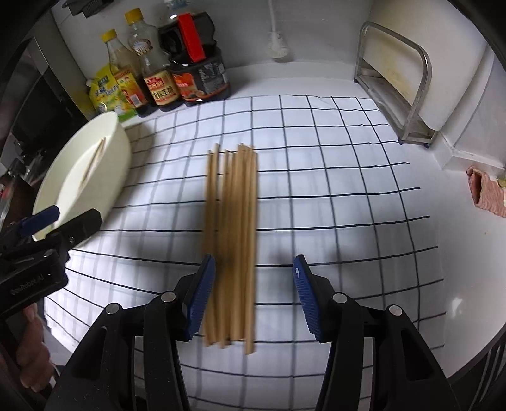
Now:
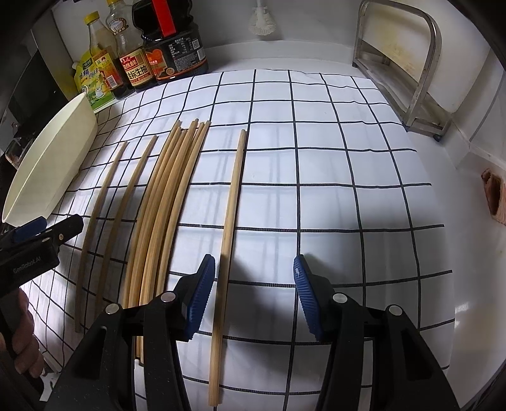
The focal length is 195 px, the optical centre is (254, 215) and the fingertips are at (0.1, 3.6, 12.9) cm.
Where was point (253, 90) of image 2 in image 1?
[282, 117]
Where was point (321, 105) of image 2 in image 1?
[337, 129]
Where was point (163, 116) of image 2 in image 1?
[204, 137]
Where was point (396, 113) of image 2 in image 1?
[394, 130]
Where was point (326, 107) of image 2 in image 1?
[341, 131]
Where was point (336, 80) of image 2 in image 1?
[345, 103]
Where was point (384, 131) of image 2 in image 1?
[385, 149]
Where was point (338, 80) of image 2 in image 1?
[346, 102]
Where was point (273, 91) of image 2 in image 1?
[299, 117]
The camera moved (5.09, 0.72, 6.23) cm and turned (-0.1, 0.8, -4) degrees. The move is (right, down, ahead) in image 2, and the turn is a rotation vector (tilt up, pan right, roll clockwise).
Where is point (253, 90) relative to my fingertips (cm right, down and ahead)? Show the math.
In image 1: (282, 117)
Lens distortion: too large to triangulate
Depth by eye ~ 20.6 cm
Right of the camera ~ -0.1 cm
Down from the camera ~ -15.5 cm
From the fingertips = (right, down, depth) - fingertips = (-0.1, -15.5, 20.6) - (0.1, 3.6, 12.9) = (-0.2, -19.1, 7.7) cm
Between the fingers? no
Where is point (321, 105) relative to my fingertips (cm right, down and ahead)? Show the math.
In image 1: (337, 129)
Lens distortion: too large to triangulate
Depth by eye ~ 18.5 cm
Right of the camera ~ 7.6 cm
Down from the camera ~ -12.5 cm
From the fingertips = (right, down, depth) - fingertips = (7.6, -12.5, 18.5) - (0.1, 3.6, 12.9) = (7.5, -16.1, 5.6) cm
Between the fingers? no
